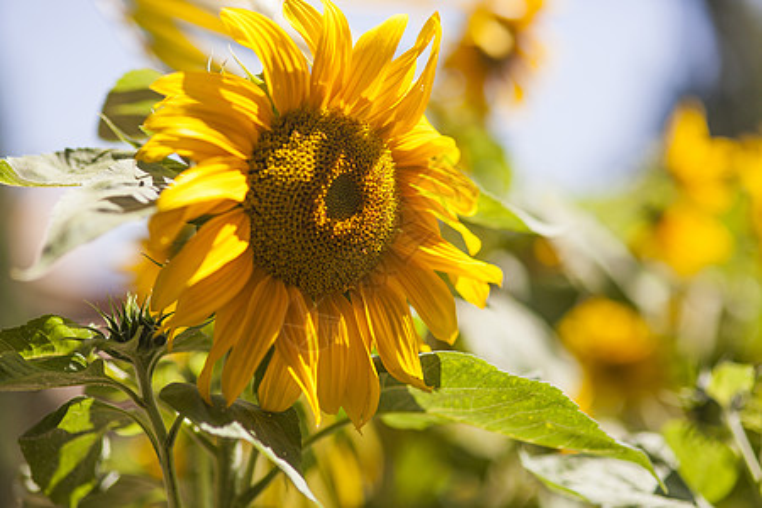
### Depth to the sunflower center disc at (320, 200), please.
around 48.5 centimeters

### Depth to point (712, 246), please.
around 109.5 centimeters

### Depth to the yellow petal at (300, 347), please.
around 46.5 centimeters

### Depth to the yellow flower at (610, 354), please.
around 108.4 centimeters

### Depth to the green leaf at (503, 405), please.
around 49.2 centimeters

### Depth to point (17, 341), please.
around 45.5 centimeters

